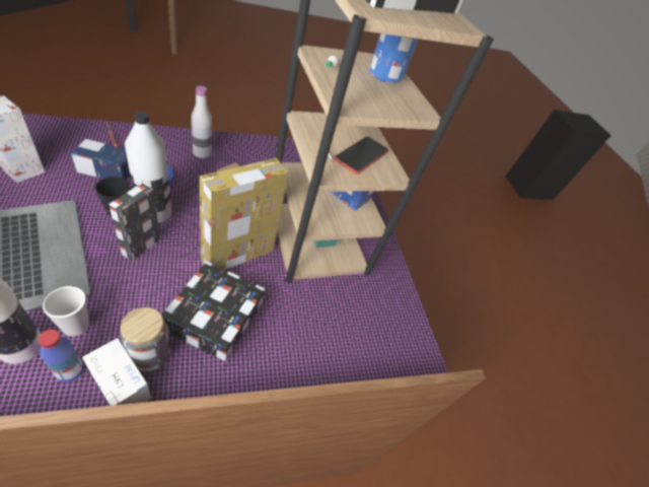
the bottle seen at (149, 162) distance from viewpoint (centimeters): 92.1
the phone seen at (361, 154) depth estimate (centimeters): 89.6
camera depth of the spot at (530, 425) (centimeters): 187.9
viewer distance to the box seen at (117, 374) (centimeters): 72.5
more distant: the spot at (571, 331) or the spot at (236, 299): spot at (571, 331)
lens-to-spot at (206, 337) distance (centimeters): 81.8
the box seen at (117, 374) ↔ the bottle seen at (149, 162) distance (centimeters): 48.4
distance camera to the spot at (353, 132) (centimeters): 96.8
